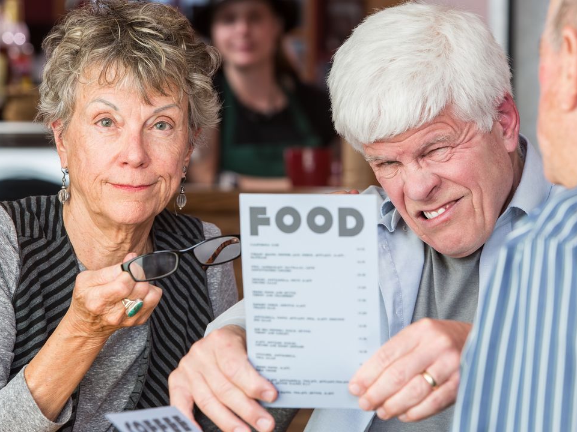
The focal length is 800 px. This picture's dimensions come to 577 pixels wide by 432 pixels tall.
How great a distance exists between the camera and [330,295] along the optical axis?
40.3 inches

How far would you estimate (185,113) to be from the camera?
5.48 ft

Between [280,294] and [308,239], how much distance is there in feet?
0.27

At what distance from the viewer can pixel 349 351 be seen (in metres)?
1.04

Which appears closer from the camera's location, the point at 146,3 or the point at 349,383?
the point at 349,383

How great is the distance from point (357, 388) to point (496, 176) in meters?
0.60

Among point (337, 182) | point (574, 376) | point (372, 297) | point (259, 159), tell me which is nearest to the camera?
point (574, 376)

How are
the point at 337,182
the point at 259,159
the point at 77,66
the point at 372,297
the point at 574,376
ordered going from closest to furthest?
the point at 574,376, the point at 372,297, the point at 77,66, the point at 337,182, the point at 259,159

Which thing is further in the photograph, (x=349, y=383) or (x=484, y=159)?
(x=484, y=159)

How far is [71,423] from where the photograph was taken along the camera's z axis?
4.81 feet

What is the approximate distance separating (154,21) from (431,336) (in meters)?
1.00

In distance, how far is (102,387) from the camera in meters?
1.60

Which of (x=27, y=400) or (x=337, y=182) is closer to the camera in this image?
(x=27, y=400)

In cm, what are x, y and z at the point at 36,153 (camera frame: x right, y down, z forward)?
(-136, -34, 431)

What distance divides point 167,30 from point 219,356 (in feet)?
2.68

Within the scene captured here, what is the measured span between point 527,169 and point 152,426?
85 centimetres

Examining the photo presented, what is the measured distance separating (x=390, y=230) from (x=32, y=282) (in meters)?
0.71

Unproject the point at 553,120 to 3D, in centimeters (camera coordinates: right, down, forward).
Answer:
(31, -11, 93)

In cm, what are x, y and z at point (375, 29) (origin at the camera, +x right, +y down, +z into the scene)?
(15, -33, 142)

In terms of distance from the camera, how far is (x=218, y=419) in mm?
1152

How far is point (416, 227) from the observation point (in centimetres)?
148

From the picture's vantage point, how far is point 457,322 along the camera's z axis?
1060mm

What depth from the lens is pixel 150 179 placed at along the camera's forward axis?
160 centimetres
